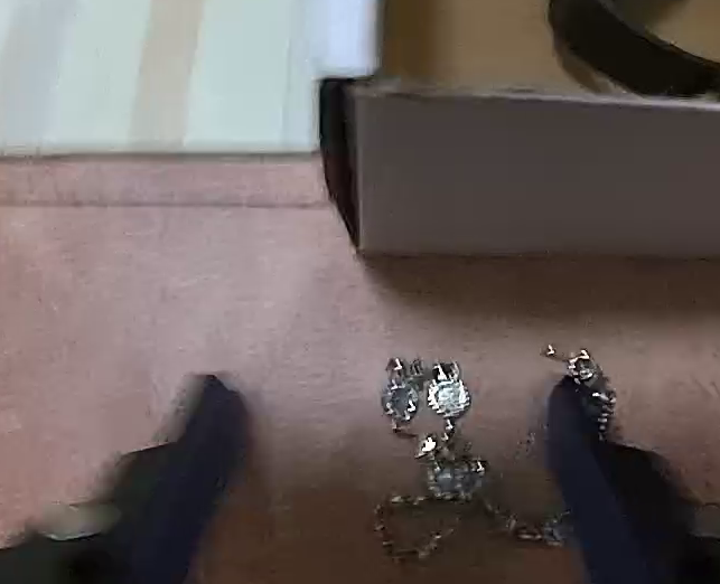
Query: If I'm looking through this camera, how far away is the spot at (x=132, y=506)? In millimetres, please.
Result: About 86 millimetres from the camera.
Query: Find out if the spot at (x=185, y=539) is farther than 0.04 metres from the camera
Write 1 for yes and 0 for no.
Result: 1
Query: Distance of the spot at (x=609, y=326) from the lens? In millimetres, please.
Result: It's about 133 millimetres away.
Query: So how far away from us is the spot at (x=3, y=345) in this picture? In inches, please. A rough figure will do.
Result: Estimated at 5 inches.
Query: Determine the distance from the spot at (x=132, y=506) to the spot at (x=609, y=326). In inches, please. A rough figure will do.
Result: That's roughly 4 inches.
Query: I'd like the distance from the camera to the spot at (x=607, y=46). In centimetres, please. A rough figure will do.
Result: Approximately 13 centimetres.
